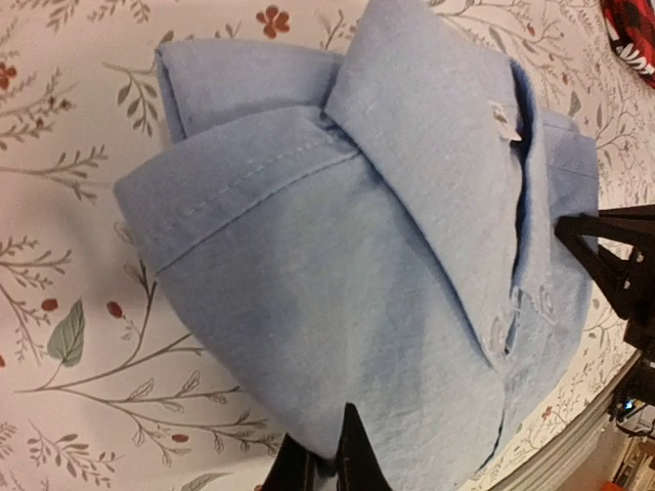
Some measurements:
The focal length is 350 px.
- larger camera distance the spot at pixel (x=572, y=300) or the spot at pixel (x=146, y=41): The spot at pixel (x=572, y=300)
- the spot at pixel (x=62, y=29) depth (from camera): 10.2 centimetres
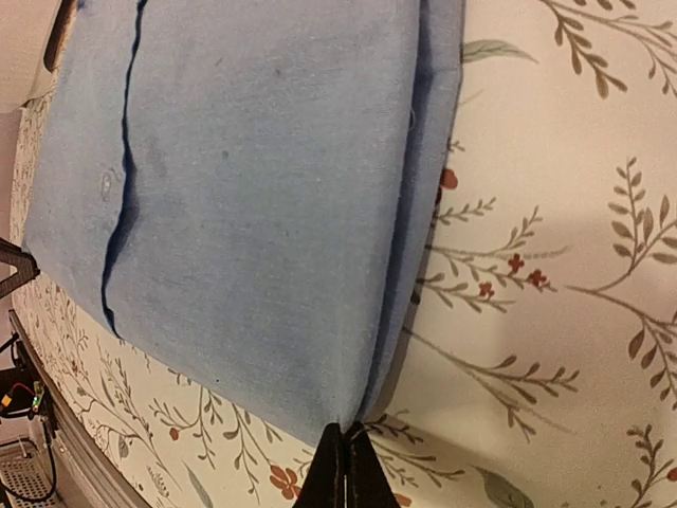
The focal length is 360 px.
- larger camera distance the spot at pixel (x=314, y=152) or the spot at pixel (x=124, y=200): The spot at pixel (x=124, y=200)
- the spot at pixel (x=139, y=206) depth (from camera): 15.0 centimetres
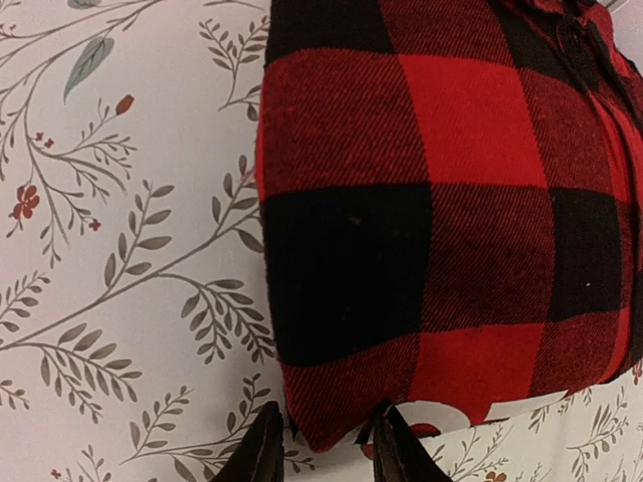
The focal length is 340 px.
- larger camera distance the spot at pixel (x=415, y=95) or the spot at pixel (x=208, y=127): The spot at pixel (x=208, y=127)
- the spot at pixel (x=133, y=77) depth (from camera): 10.5 centimetres
